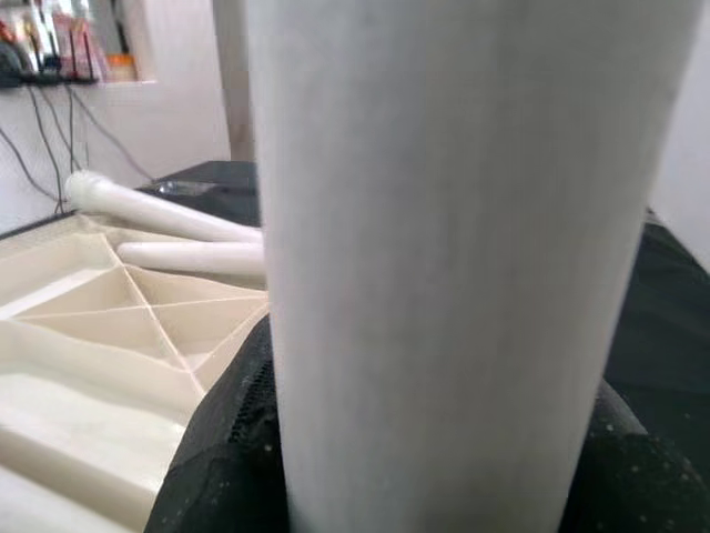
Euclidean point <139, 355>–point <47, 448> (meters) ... 0.061
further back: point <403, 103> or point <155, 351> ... point <155, 351>
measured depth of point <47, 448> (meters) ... 0.218
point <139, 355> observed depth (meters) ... 0.262
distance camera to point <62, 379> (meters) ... 0.272
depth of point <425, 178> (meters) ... 0.043
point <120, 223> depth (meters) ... 0.459
